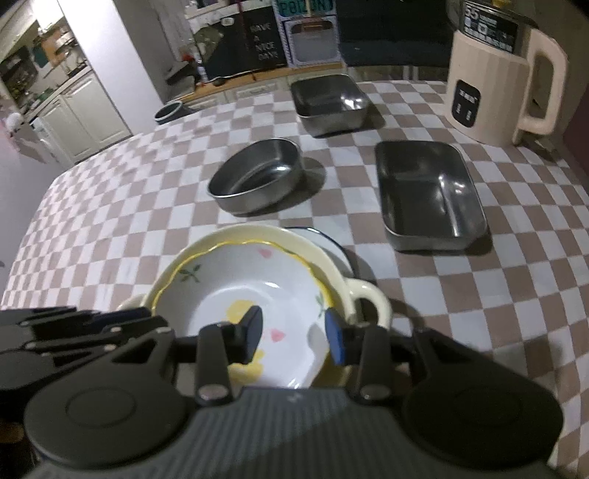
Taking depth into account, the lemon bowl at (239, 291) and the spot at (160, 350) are 0.163 meters apart.
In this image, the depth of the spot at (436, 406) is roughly 0.047 meters.
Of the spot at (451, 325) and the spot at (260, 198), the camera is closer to the spot at (451, 325).
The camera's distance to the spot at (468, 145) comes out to 0.325 meters.
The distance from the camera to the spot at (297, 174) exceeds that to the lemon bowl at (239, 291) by 0.068 meters.
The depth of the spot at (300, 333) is 0.210 meters.
